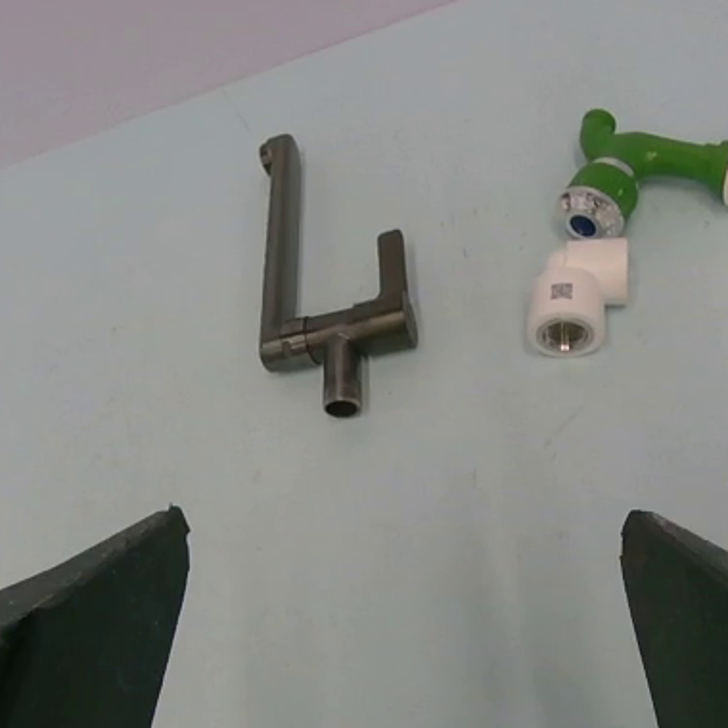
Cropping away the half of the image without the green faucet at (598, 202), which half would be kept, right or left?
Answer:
right
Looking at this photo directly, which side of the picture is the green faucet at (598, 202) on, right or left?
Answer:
right
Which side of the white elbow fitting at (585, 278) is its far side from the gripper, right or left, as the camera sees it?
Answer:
right
